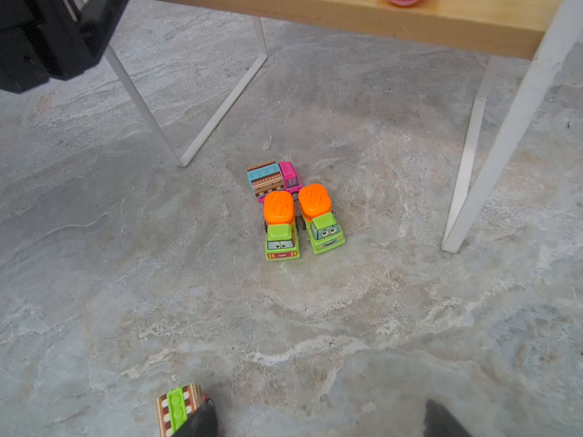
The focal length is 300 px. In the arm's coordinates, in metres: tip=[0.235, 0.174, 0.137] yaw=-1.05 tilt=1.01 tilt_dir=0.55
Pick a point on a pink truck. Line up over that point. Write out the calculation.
Pink truck: at (275, 177)
Spot straight below the gripper: (328, 431)
Error right in the image ~ -0.043 m
Error up in the image ~ 0.186 m
Image right, in the arm's axes = (cos(yaw), sin(yaw)) = (cos(-1.05), sin(-1.05)) = (0.498, -0.867)
Image up, in the arm's axes = (-sin(yaw), cos(yaw)) = (0.867, 0.498)
Move = error right * image right + error up * image up = -0.043 * (0.498, -0.867) + 0.186 * (0.867, 0.498) = (0.140, 0.130) m
Goal = tip + move = (0.235, 0.174) + (0.140, 0.130) = (0.375, 0.304) m
Length of the move = sqrt(0.140**2 + 0.130**2) = 0.191 m
Lined up before moving (within 0.02 m)? 0.191 >= 0.02, so no
